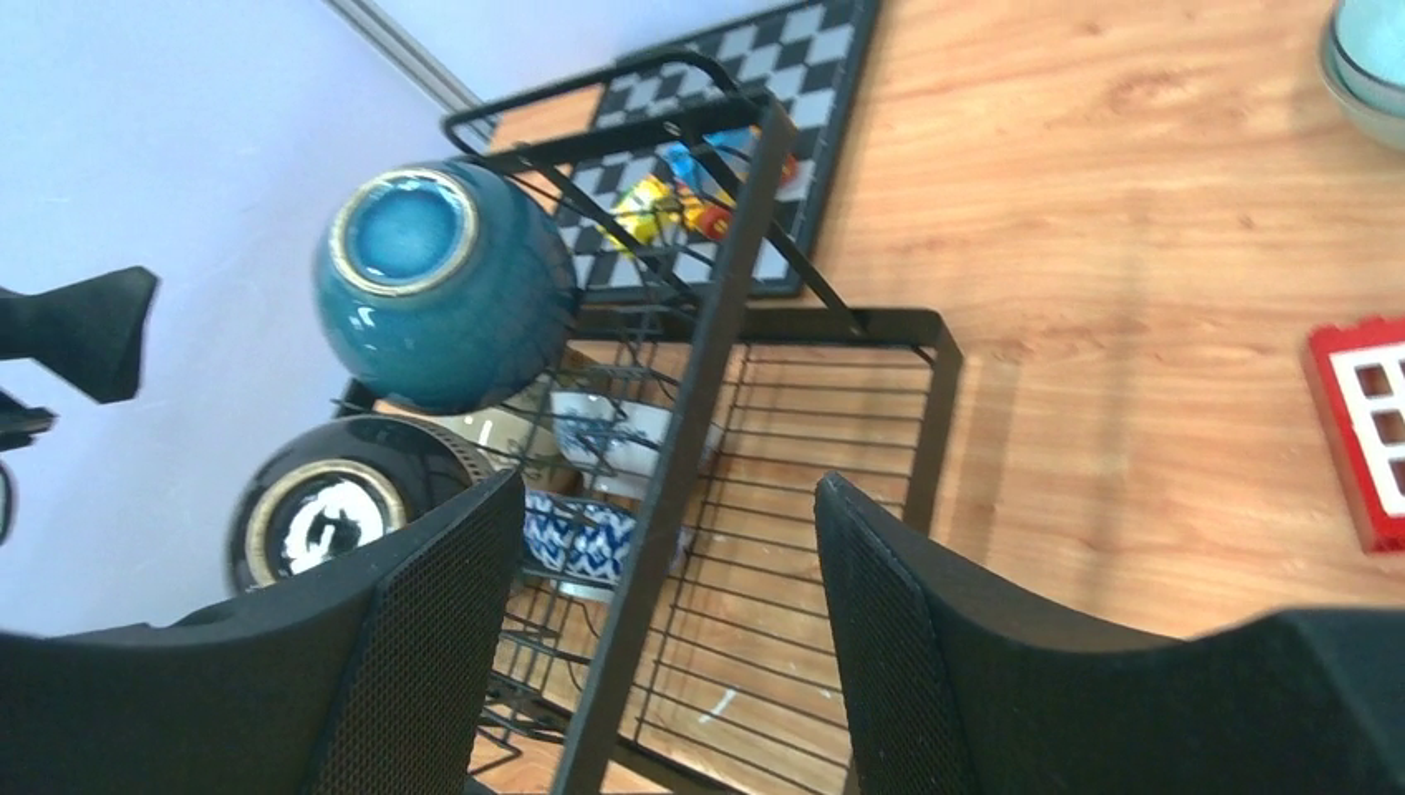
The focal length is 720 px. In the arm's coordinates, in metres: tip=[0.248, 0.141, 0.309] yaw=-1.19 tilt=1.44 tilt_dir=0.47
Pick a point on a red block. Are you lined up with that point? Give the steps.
Red block: pixel (1367, 431)
Going straight down, the gripper lands at: (995, 686)
Error right in the image ≈ 0.178 m
Error up in the image ≈ 0.082 m
Image right, in the arm's axes = (cos(yaw), sin(yaw)) = (cos(-1.19), sin(-1.19)) = (0.372, -0.928)
Image up, in the arm's axes = (-sin(yaw), cos(yaw)) = (0.928, 0.372)
Move = error right × image right + error up × image up = 0.178 × (0.372, -0.928) + 0.082 × (0.928, 0.372) = (0.142, -0.135) m
Goal = tip + move = (0.248, 0.141) + (0.142, -0.135) = (0.390, 0.006) m
Distance to move = √(0.142² + (-0.135)²) = 0.196 m
Lined up (within 0.02 m)? 0.196 ≥ 0.02, so no
